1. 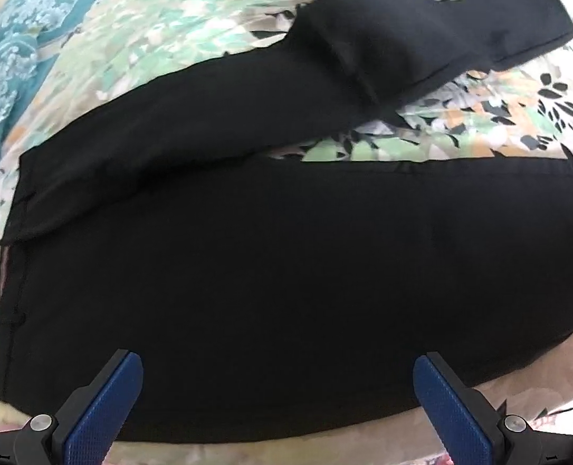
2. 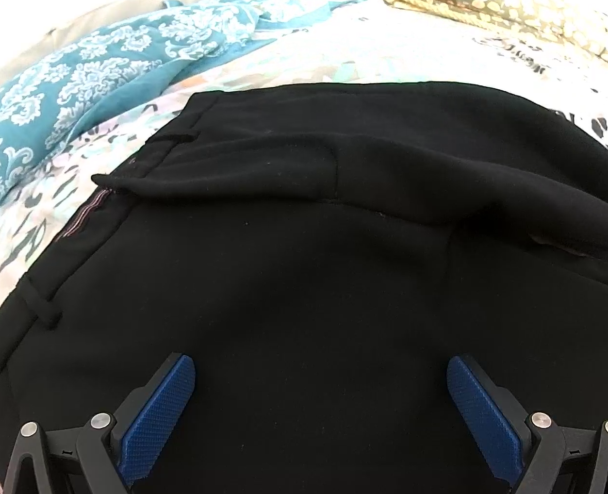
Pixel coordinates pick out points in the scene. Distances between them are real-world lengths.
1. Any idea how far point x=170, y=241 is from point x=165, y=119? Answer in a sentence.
My estimate is 9.2 in.
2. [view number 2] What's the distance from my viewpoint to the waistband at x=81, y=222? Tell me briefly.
Estimated at 6.5 in.
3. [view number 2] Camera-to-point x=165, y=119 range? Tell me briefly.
Roughly 11.4 in from the viewpoint.
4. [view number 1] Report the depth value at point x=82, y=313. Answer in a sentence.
Its depth is about 9.6 in.
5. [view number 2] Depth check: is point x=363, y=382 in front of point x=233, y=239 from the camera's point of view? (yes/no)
yes
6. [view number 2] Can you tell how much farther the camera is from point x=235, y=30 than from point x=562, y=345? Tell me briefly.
Estimated 14.5 in.
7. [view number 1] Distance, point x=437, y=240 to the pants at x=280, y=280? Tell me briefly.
4.8 in or so.
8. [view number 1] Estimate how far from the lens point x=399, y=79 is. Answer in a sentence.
That's 10.9 in.
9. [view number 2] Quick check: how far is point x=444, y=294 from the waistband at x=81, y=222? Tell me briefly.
Estimated: 8.6 in.
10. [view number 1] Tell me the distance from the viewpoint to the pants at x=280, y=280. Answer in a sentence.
It's about 9.2 in away.
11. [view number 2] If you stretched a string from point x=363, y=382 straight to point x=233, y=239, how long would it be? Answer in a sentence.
It comes to 3.0 in.
